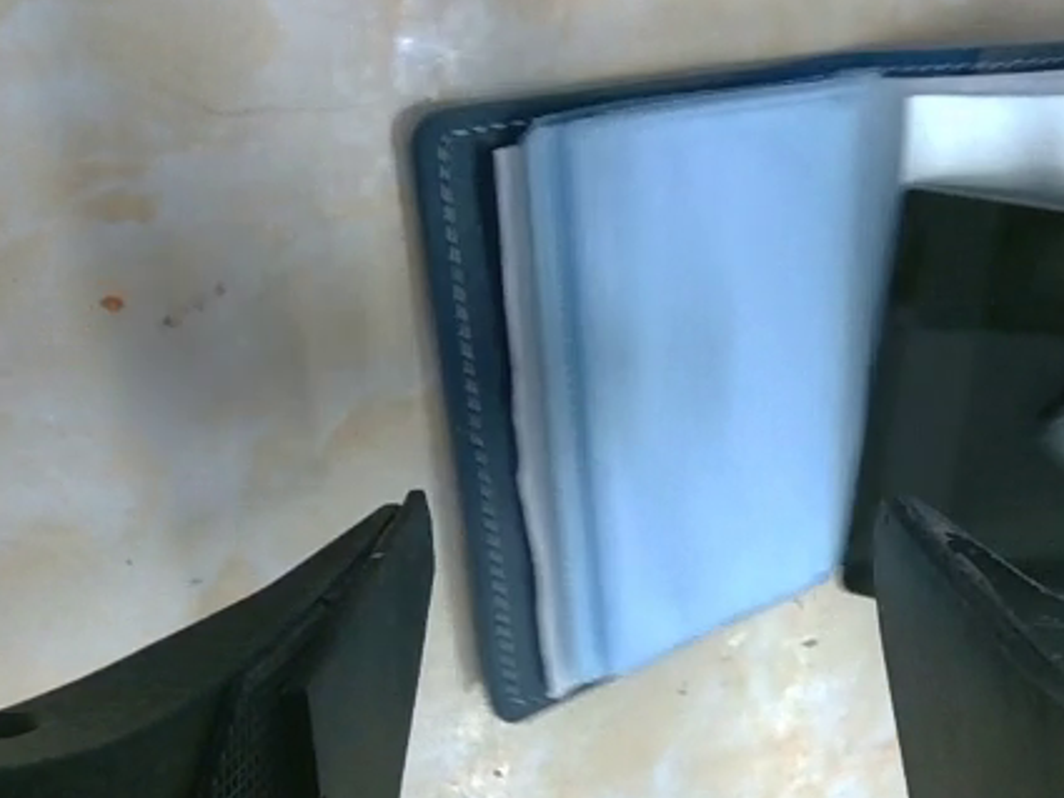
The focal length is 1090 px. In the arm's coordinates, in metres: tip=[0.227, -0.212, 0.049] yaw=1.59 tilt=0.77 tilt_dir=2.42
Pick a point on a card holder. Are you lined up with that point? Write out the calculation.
Card holder: pixel (459, 133)
Going straight down, the gripper lands at: (552, 457)
Gap right in the image ~ -0.012 m
Gap up in the image ~ 0.051 m
Image right, in the arm's axes = (cos(yaw), sin(yaw)) = (cos(1.59), sin(1.59)) = (-0.019, 1.000)
Image up, in the arm's axes = (-sin(yaw), cos(yaw)) = (-1.000, -0.019)
Move = gap right * image right + gap up * image up = -0.012 * (-0.019, 1.000) + 0.051 * (-1.000, -0.019) = (-0.051, -0.013) m
Target = tip + move = (0.227, -0.212) + (-0.051, -0.013) = (0.176, -0.225) m
Length of the move = sqrt((-0.051)**2 + (-0.013)**2) = 0.053 m
Lined up (within 0.02 m)? 0.053 >= 0.02, so no
